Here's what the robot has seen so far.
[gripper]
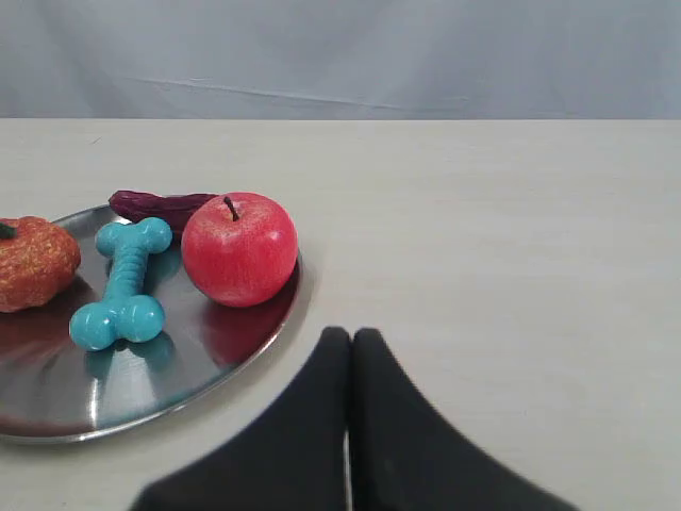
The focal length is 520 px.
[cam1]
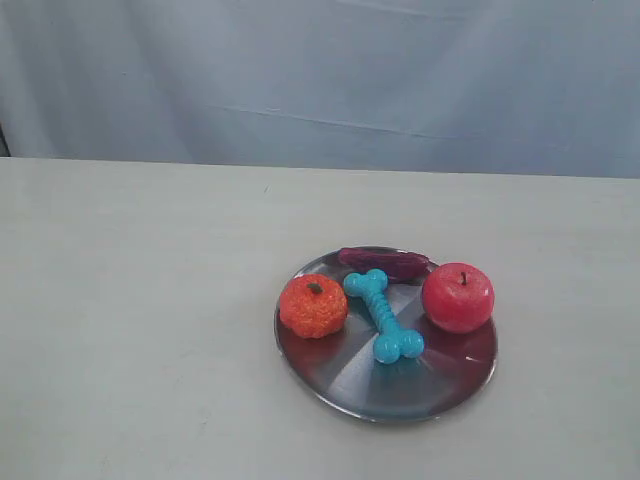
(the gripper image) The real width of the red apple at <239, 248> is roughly 0.08m.
